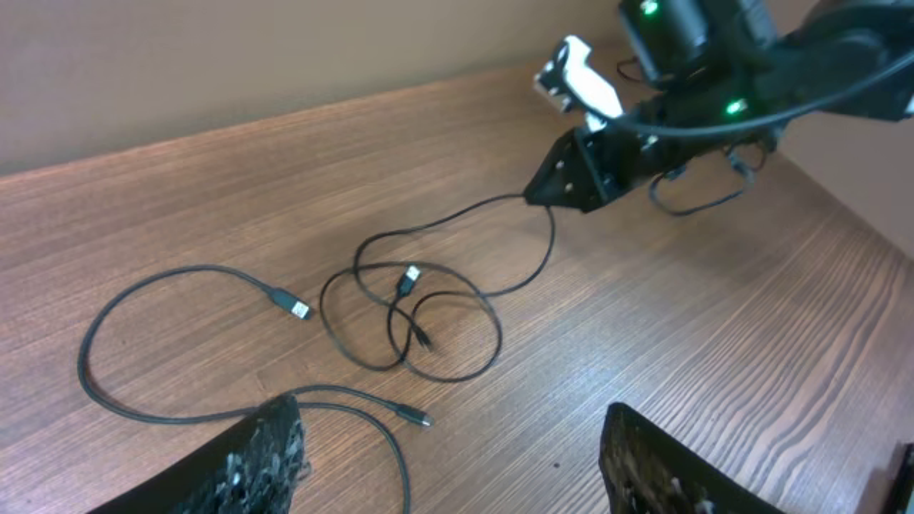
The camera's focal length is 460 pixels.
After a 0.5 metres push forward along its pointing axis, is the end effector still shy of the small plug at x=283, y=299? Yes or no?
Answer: no
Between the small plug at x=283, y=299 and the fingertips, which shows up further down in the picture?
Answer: the fingertips
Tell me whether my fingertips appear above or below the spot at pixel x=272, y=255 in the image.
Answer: below
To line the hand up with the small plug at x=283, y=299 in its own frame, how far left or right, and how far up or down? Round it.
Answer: 16 centimetres to the left and 14 centimetres down
